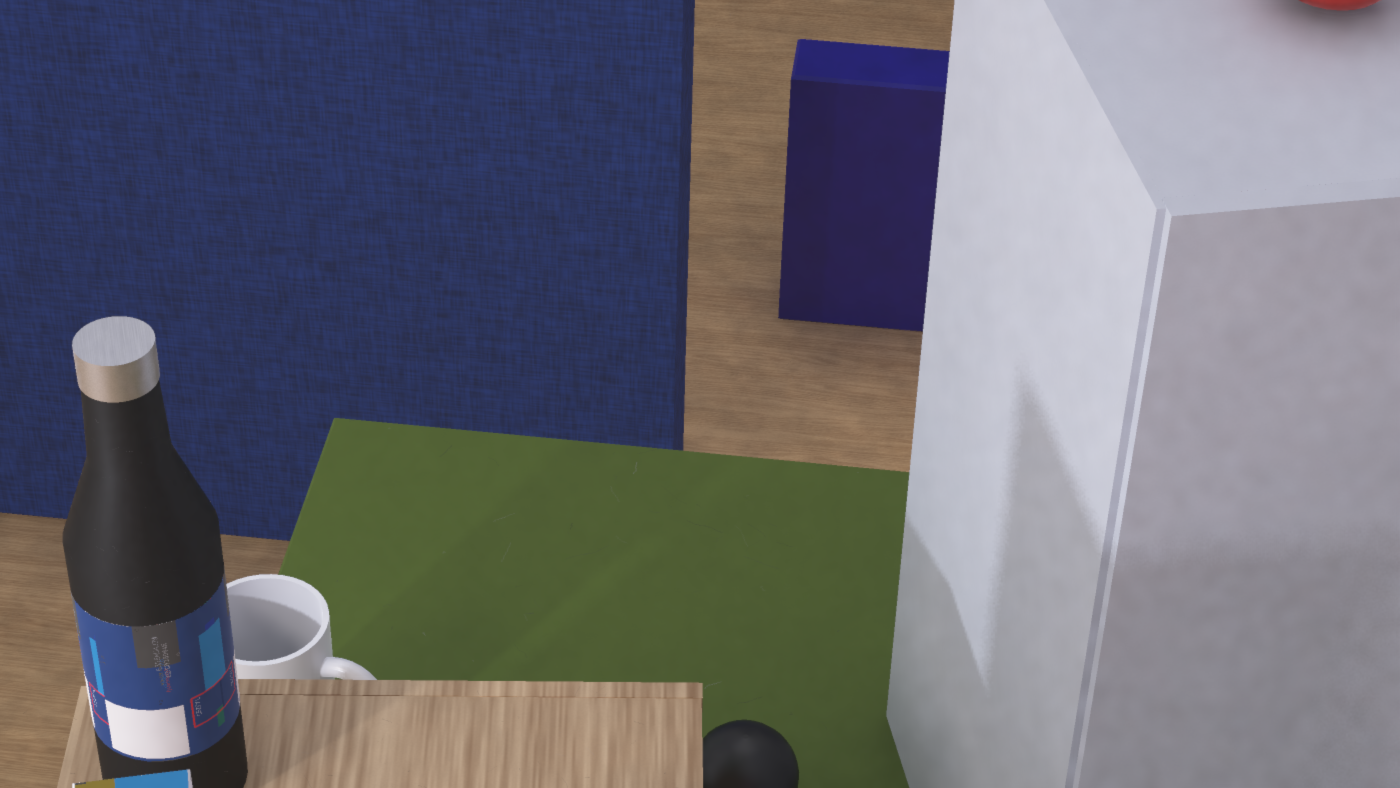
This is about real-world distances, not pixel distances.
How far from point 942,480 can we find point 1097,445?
10.00 inches

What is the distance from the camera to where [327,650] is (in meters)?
1.34

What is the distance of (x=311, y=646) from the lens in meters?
1.32

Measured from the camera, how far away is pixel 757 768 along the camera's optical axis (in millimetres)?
1345

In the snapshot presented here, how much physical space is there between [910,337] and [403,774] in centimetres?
215.5

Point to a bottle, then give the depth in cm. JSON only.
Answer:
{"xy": [148, 577], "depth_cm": 101.7}

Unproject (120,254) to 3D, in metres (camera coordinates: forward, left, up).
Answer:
(2.700, 0.586, 0.141)

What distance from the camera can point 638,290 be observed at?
8.699ft

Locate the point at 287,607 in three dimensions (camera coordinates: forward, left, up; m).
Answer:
(1.368, 0.211, -0.109)

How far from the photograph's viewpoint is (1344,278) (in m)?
0.95

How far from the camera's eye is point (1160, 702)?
107.9 cm

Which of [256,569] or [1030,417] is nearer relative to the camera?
[1030,417]

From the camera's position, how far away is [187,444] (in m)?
2.85

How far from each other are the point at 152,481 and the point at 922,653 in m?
0.48

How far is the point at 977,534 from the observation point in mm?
1215

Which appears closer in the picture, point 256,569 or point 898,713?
point 898,713

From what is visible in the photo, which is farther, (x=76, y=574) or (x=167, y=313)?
(x=167, y=313)

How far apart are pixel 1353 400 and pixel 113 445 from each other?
18.16 inches
